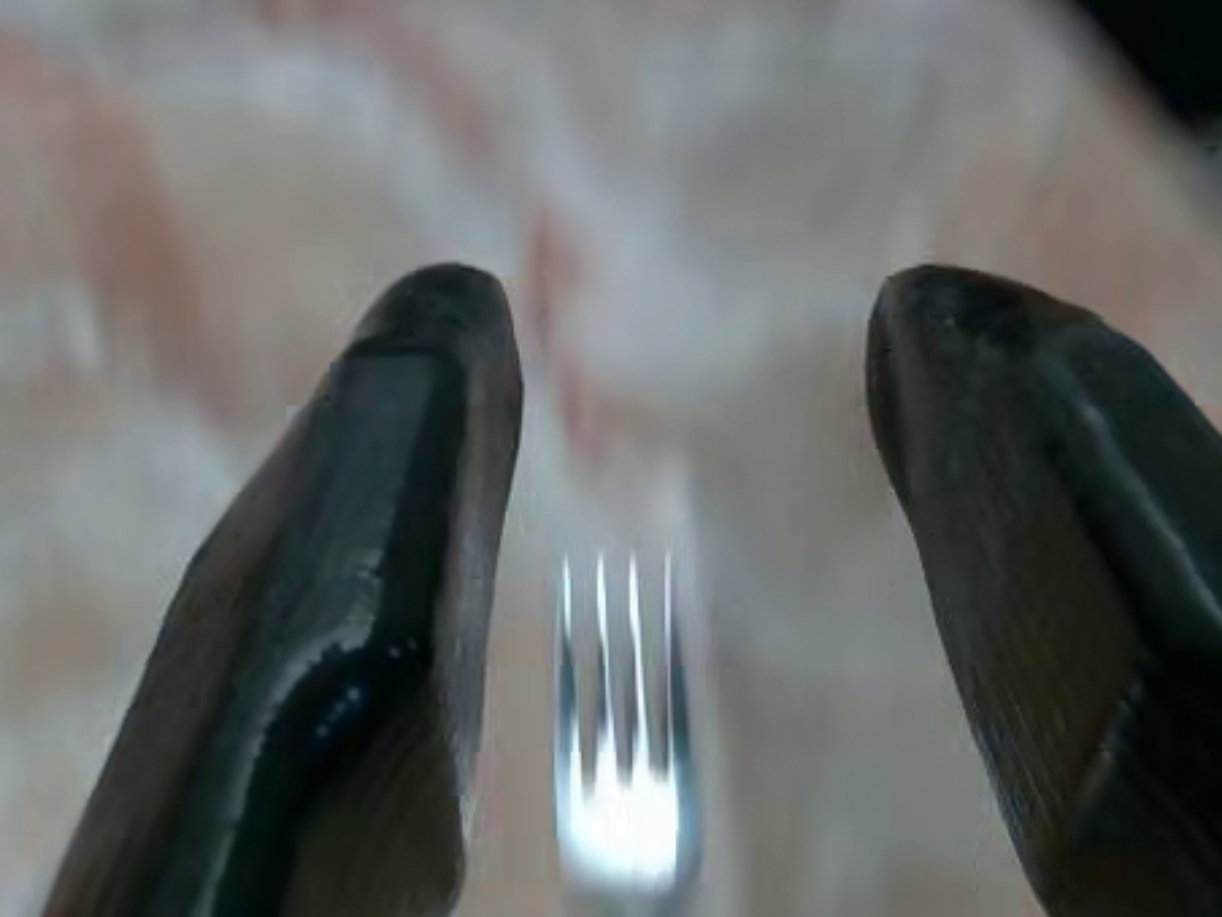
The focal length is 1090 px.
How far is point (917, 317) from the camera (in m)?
0.090
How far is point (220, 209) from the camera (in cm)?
31.1
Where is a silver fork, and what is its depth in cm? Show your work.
Pixel: (628, 815)
Opposite edges: (554, 769), (692, 758)
Size in the image = sqrt((692 - 554)**2 + (769 - 758)**2) = 138 px
Physical size ~ 2.2 cm
Distance from the camera = focal length * physical size / size in the image = 1090 * 2.2 / 138 = 17.4 cm
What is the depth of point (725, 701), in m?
0.182
